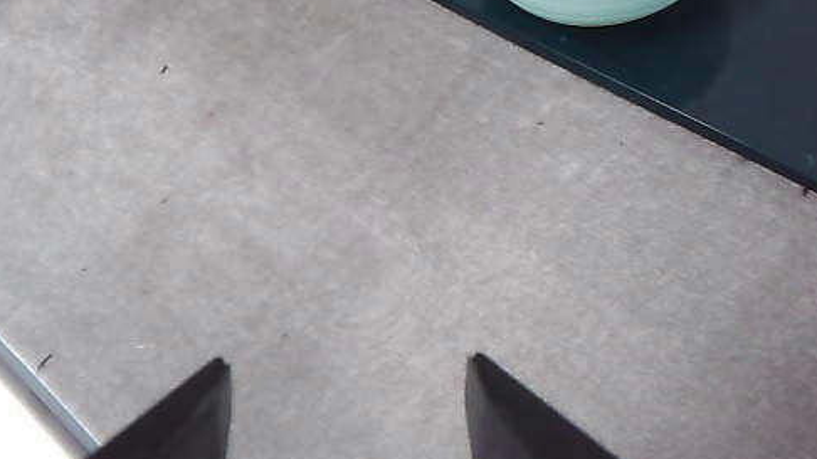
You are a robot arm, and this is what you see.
move needed by the fingertips to reach the dark tray @ <755, 63>, gripper frame
Give it in inches. No need to be exact. Reply in plain English. It's 7 inches to the right, 0 inches up and 8 inches forward.
